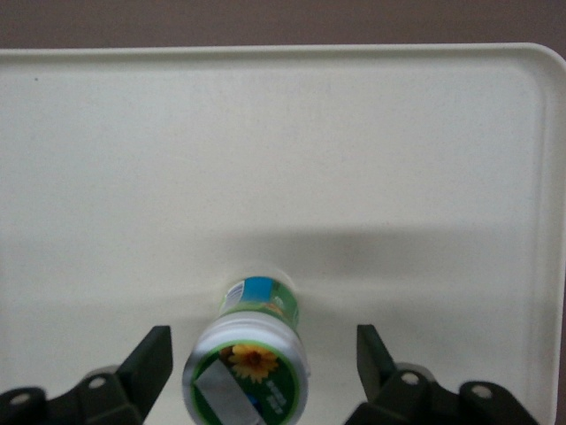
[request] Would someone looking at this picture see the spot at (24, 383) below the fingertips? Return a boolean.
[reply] True
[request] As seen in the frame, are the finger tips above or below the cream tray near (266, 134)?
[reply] Below
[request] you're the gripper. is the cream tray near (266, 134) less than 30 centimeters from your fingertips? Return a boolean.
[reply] True
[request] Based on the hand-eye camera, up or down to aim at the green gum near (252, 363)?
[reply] down
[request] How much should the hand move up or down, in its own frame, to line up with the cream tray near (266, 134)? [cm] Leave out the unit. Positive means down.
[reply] -9.5
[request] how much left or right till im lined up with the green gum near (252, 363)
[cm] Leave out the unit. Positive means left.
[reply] +0.5
